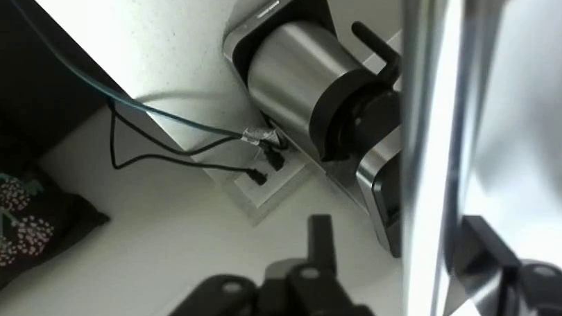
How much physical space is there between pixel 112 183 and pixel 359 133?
0.61m

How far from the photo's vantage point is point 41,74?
3.316 feet

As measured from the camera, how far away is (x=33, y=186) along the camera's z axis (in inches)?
37.45

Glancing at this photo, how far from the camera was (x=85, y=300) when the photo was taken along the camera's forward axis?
37.64 inches

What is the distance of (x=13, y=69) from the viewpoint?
97.6 cm

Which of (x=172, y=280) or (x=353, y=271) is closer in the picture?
(x=353, y=271)

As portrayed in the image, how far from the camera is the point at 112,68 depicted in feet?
2.18

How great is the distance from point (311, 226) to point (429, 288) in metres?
0.04

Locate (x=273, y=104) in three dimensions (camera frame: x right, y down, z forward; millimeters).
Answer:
(-11, -76, 741)

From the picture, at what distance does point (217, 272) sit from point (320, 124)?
36.8 cm

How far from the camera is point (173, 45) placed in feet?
2.31

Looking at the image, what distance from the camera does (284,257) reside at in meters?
0.87

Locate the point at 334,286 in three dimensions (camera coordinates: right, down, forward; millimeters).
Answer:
(13, 30, 117)

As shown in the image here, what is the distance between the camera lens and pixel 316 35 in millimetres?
752

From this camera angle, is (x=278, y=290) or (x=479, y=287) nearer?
(x=278, y=290)

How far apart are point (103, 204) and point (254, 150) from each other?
0.36 m

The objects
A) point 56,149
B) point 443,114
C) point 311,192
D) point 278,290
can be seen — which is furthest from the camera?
point 56,149
